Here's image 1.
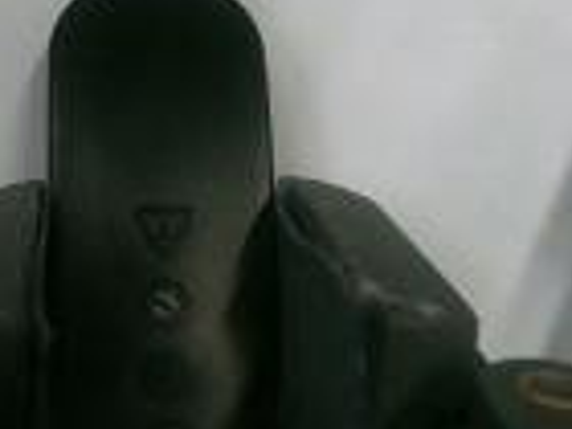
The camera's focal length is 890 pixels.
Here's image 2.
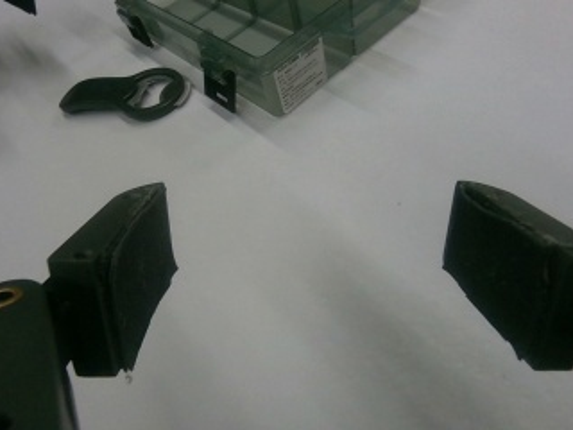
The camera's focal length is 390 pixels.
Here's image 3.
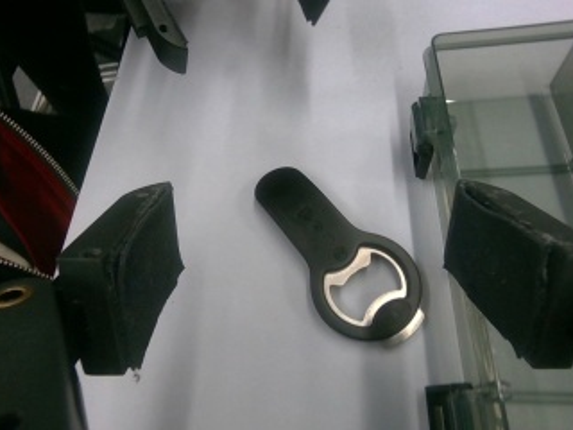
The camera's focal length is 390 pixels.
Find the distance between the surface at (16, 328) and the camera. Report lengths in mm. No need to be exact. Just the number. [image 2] 59
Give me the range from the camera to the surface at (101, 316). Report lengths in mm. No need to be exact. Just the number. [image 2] 69
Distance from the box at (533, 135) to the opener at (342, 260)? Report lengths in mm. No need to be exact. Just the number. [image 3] 115
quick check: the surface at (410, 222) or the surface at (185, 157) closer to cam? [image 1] surface at (185, 157)
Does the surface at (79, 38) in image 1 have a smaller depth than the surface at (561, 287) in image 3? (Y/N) N.
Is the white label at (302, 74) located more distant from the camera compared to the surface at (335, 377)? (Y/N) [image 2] Y.
